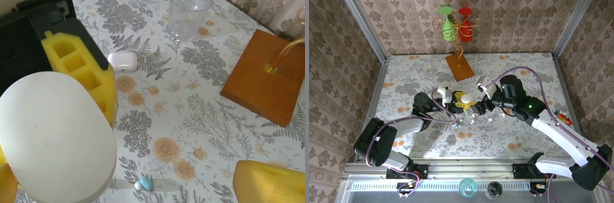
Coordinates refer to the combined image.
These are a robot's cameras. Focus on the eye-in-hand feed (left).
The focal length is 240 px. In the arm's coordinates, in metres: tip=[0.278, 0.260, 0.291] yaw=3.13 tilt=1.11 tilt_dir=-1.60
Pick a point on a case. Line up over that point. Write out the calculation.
Case: at (56, 138)
Where the gripper would land: (125, 174)
Gap right in the image ≈ -0.025 m
Gap up in the image ≈ 0.010 m
Image right, in the arm's axes = (cos(yaw), sin(yaw)) = (cos(3.13), sin(3.13)) = (-1.000, 0.012)
Image up, in the arm's axes = (-sin(yaw), cos(yaw)) = (-0.012, -1.000)
Move = gap right · image right + gap up · image up = -0.025 · (-1.000, 0.012) + 0.010 · (-0.012, -1.000) = (0.025, -0.010) m
New position = tip + move = (0.278, 0.260) + (0.025, -0.010) = (0.303, 0.250) m
Length of the move = √(0.025² + (-0.010)²) = 0.027 m
Lined up to begin with (within 0.02 m)? 0.027 ≥ 0.02, so no
